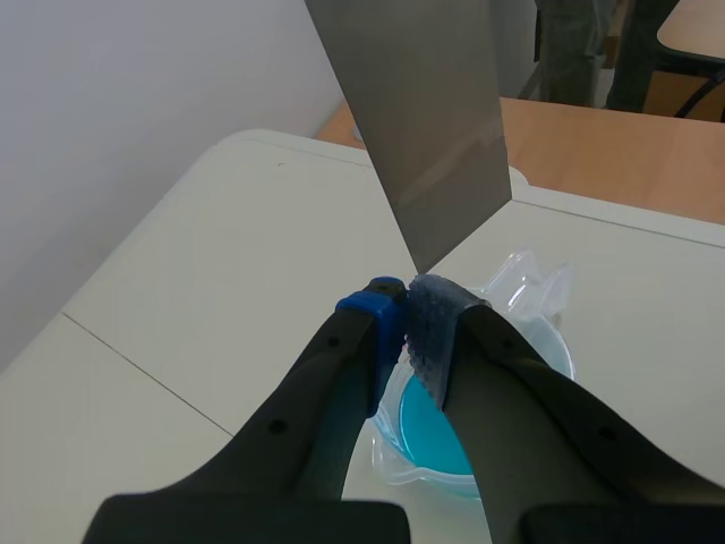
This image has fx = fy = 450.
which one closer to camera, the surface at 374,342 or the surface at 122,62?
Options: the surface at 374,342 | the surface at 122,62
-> the surface at 374,342
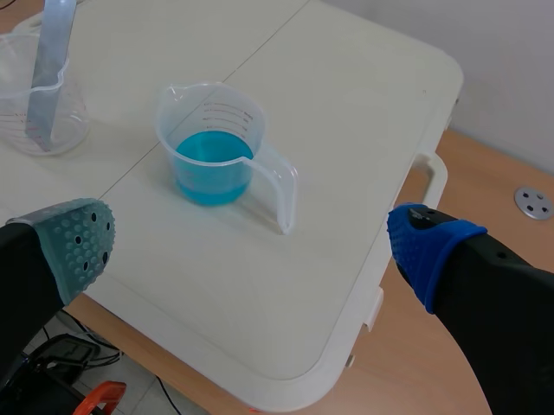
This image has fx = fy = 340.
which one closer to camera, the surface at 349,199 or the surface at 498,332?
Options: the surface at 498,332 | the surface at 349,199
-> the surface at 498,332
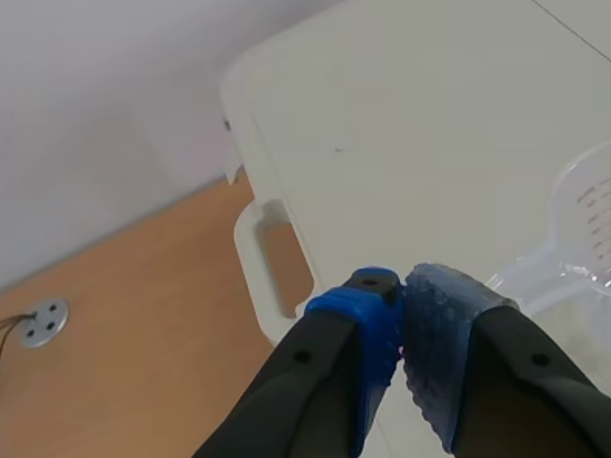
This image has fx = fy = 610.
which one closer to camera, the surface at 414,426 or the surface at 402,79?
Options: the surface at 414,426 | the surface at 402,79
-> the surface at 414,426
